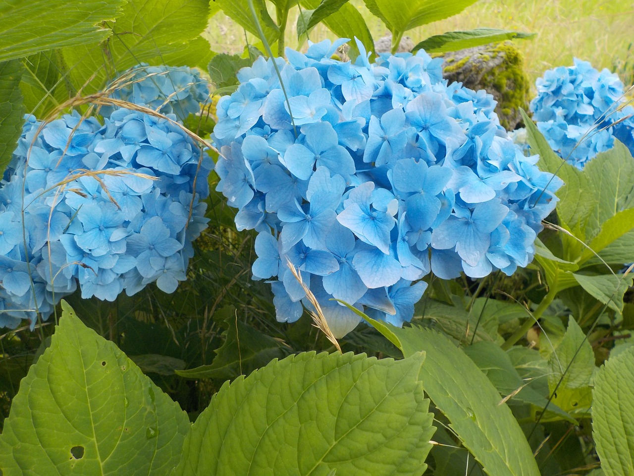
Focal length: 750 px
Could you work out the distance between the green stem at (531, 319) and the green hydrangea leaf at (468, 39) (cm)? Answer: 23.2 centimetres
How far is the green hydrangea leaf at (468, 39) from me, looking through this camera (cm)? Answer: 61.3 centimetres
